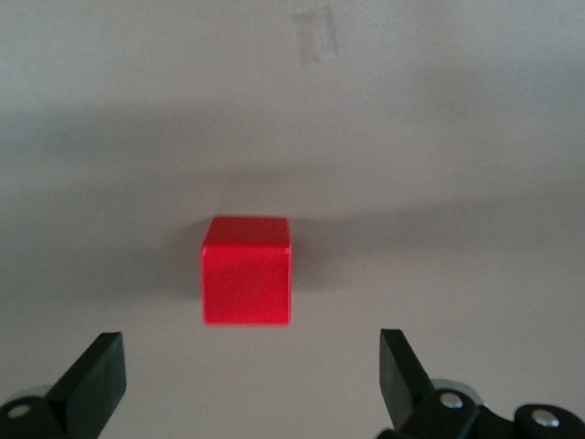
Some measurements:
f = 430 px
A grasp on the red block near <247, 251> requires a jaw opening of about 48 mm.
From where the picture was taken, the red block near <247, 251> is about 236 mm away.
